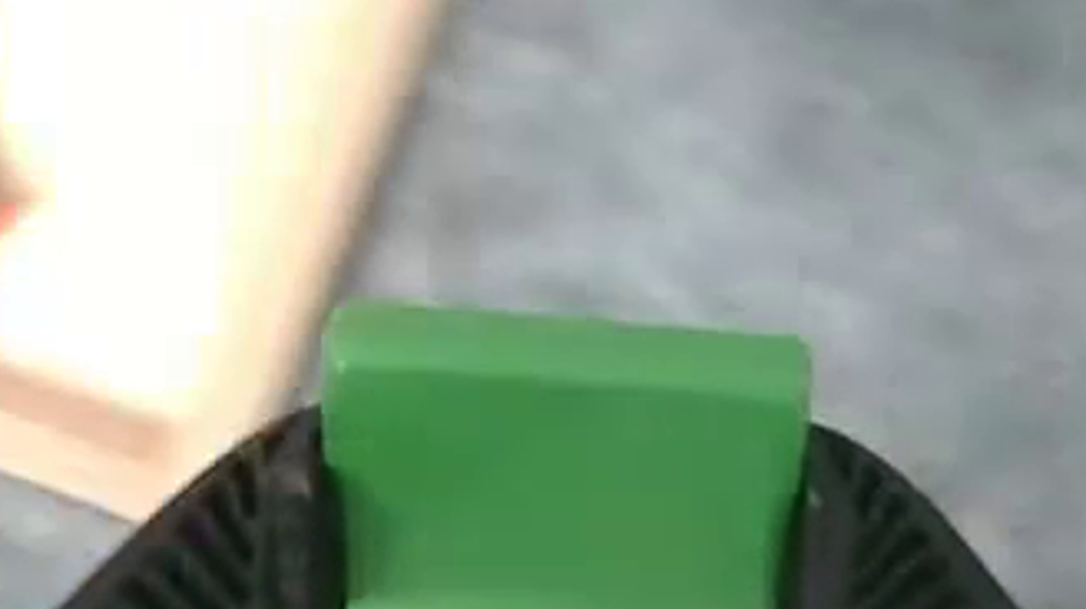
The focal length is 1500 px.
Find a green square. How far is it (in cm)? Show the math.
Location: (567, 428)
Edges: (343, 513), (785, 551)
Size in pixels = √((785 - 343)² + (551 - 513)²) = 444 px
True size ≈ 3.5 cm
Distance = focal length · true size / size in pixels = 1500 · 3.5 / 444 = 11.8 cm
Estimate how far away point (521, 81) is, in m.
0.192
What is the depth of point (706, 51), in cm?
19.0
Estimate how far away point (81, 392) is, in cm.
20.2
